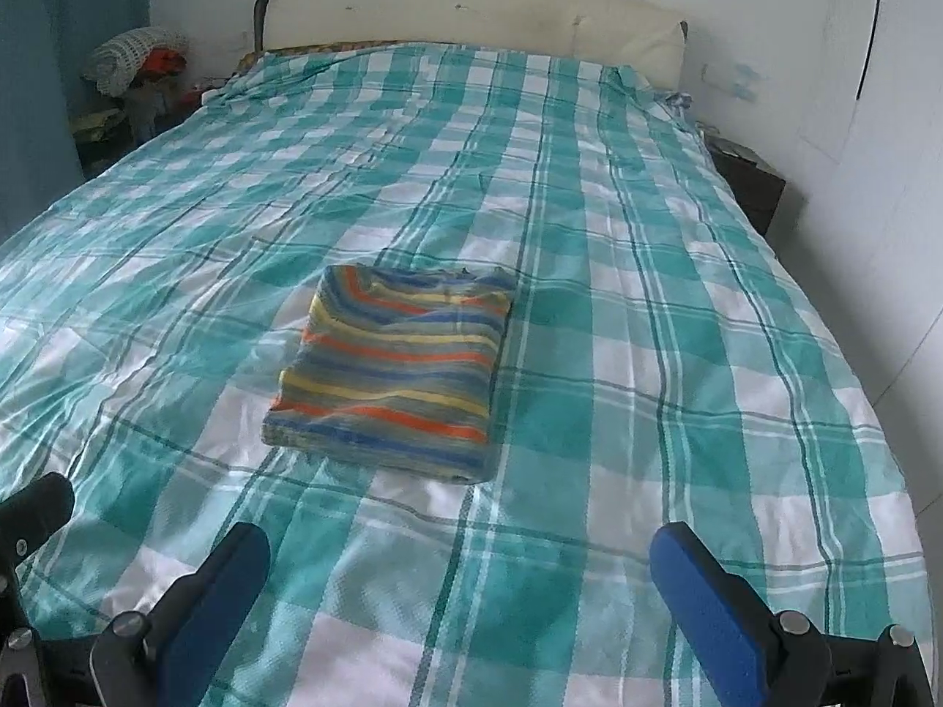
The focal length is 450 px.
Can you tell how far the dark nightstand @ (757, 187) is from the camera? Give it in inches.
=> 51.1 inches.
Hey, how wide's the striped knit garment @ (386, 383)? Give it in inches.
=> 7.1 inches.
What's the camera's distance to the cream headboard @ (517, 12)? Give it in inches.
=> 45.2 inches.
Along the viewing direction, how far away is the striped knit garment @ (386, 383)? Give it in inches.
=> 16.0 inches.
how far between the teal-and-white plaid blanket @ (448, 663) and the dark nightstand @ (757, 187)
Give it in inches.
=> 72.3 inches.
